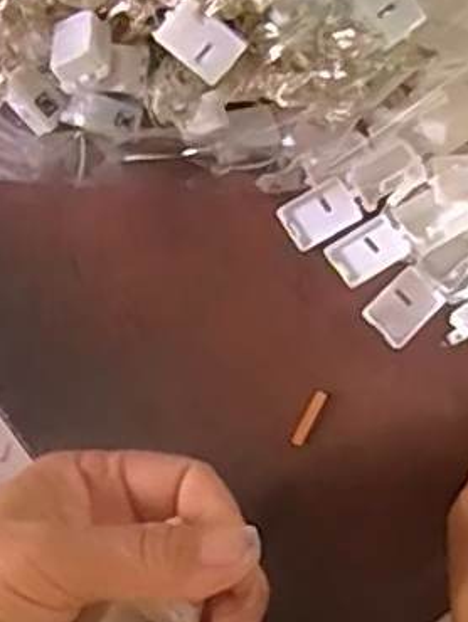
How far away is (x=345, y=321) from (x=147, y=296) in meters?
0.076

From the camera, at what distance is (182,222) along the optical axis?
36.5 cm

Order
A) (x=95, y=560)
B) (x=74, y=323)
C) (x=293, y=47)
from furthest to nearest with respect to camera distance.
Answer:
(x=74, y=323) > (x=293, y=47) > (x=95, y=560)

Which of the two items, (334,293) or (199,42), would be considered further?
(334,293)

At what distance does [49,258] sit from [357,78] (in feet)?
0.437

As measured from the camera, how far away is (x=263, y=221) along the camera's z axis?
0.370 metres

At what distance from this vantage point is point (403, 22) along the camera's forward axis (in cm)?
31.4

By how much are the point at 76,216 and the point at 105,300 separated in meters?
0.036

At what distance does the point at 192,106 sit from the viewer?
330mm

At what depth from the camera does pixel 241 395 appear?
35.9cm

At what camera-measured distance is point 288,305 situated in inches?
14.49

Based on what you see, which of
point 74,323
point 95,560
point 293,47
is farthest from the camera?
point 74,323

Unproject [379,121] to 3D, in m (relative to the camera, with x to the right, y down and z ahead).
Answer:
(0.055, -0.072, 0.366)

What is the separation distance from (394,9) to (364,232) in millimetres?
89

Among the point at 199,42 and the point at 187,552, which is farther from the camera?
the point at 199,42

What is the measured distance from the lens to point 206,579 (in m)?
0.251

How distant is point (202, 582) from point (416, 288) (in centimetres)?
16.2

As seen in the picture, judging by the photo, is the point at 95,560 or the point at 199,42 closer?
the point at 95,560

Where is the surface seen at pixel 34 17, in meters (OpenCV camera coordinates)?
(-0.076, -0.112, 0.352)

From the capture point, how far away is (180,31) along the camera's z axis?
1.052 feet

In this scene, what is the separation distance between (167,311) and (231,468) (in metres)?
0.063

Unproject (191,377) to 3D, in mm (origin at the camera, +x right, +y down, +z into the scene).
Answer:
(-16, 25, 358)

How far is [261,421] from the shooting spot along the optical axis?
357mm
